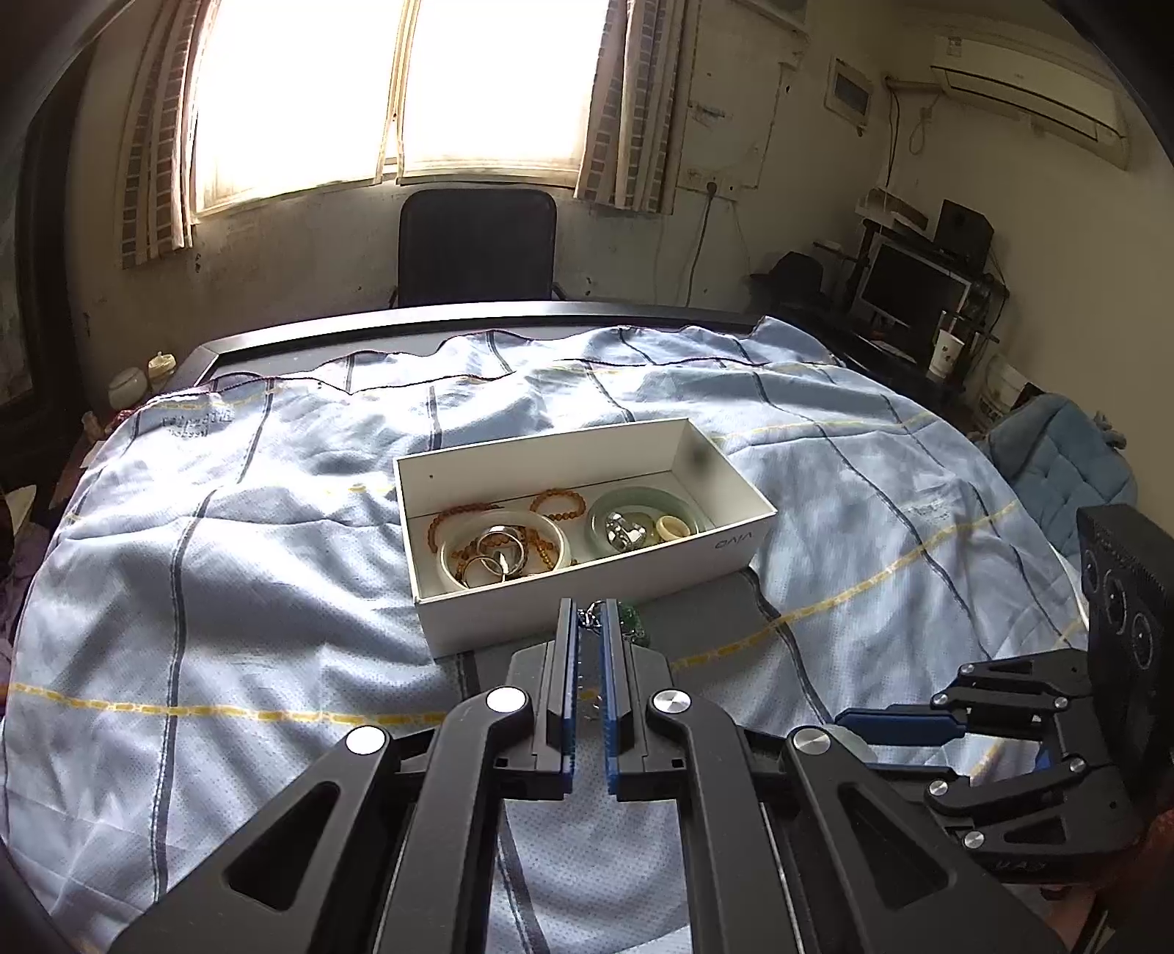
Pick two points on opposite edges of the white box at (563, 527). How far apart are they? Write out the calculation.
Real span ≈ 19.8 cm
Opposite edges: (407, 559), (756, 489)
Span in pixels = √((756 - 407)² + (559 - 489)²) = 356 px
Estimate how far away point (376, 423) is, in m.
0.303
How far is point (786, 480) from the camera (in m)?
0.319
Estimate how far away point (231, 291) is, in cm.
86.8
